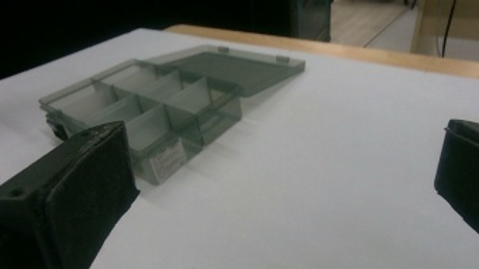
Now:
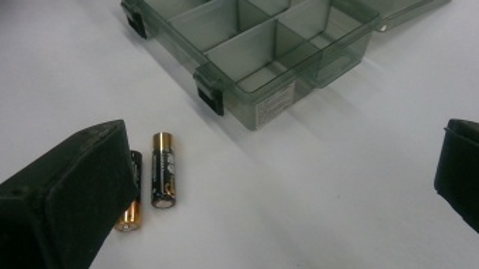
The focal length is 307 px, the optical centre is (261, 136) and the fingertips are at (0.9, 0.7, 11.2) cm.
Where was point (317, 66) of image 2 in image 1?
[197, 128]
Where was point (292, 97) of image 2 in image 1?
[184, 154]
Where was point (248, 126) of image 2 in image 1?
[152, 182]
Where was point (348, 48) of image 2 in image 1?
[220, 111]
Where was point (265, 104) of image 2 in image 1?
[159, 160]
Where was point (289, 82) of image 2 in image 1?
[175, 141]
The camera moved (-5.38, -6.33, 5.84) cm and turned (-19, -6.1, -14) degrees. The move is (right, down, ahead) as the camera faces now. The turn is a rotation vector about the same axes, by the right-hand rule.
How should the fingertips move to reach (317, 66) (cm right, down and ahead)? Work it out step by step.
Same point in image 1: (197, 128)
Lens distortion: small
Without the rotation = (197, 128) rotated by (19, 6.1, 14) degrees = (244, 11)
Disparity in x = 244 - 317 = -73 px
Pixels from centre = 244 - 261 = -17 px
Depth = (focal length × move right - pixels from centre × move ahead) / disparity = (307 × (-5.38) - (-17) × 5.84) / (-73) = (-1651.66 - (-99.28)) / (-73) = -1552.38 / (-73) = 21.3 cm
Right of the camera = (x - centre x) × depth / focal length = (317 - 261) × 21.3 / 307 = 3.9 cm
Down from the camera = (y - centre y) × depth / focal length = (66 - 136) × 21.3 / 307 = -4.9 cm
From the fingertips = (right, down, depth) - fingertips = (3.9, -4.9, 21.3) - (0.9, 0.7, 11.2) = (3.0, -5.6, 10.1) cm
Between the fingers? no
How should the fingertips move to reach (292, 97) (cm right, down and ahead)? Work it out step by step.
Same point in image 1: (184, 154)
Lens distortion: small
Without the rotation = (184, 154) rotated by (19, 6.1, 14) degrees = (226, 36)
Disparity in x = 226 - 292 = -66 px
Pixels from centre = 226 - 261 = -35 px
Depth = (focal length × move right - pixels from centre × move ahead) / disparity = (307 × (-5.38) - (-35) × 5.84) / (-66) = (-1651.66 - (-204.4)) / (-66) = -1447.26 / (-66) = 21.9 cm
Right of the camera = (x - centre x) × depth / focal length = (292 - 261) × 21.9 / 307 = 2.2 cm
Down from the camera = (y - centre y) × depth / focal length = (97 - 136) × 21.9 / 307 = -2.8 cm
From the fingertips = (right, down, depth) - fingertips = (2.2, -2.8, 21.9) - (0.9, 0.7, 11.2) = (1.3, -3.5, 10.7) cm
Between the fingers? no
